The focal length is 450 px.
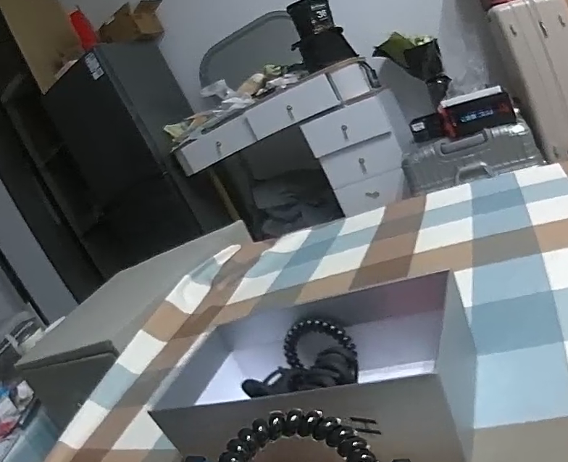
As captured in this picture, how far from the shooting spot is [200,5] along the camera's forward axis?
86.07 inches

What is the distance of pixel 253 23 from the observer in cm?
208.2

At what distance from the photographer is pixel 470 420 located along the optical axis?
19.6 centimetres

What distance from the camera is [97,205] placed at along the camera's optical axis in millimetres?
2347

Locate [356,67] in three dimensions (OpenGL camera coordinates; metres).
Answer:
(0.278, 0.670, -1.708)

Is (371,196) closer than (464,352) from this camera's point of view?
No

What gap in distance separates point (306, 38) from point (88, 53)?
3.435ft

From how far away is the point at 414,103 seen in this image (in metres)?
1.970

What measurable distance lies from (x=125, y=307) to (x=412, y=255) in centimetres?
43.3

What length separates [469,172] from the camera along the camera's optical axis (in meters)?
1.397

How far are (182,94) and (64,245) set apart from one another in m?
1.210

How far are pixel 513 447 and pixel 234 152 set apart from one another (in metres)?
1.860

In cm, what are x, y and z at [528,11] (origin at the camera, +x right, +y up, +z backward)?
(81.0, 83.2, -127.0)

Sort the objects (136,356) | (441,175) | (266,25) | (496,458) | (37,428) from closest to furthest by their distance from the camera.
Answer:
(496,458) < (136,356) < (37,428) < (441,175) < (266,25)

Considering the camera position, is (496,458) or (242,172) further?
(242,172)

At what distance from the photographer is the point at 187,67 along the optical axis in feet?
7.749

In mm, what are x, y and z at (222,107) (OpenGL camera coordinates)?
(-271, 566, -1960)

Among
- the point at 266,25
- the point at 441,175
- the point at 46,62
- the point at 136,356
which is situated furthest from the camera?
the point at 46,62

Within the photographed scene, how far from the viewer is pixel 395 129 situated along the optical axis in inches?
68.94

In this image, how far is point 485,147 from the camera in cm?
134.6

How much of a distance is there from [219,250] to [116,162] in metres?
1.661

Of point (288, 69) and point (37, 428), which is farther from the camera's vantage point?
point (288, 69)

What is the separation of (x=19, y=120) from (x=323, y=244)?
2568 mm
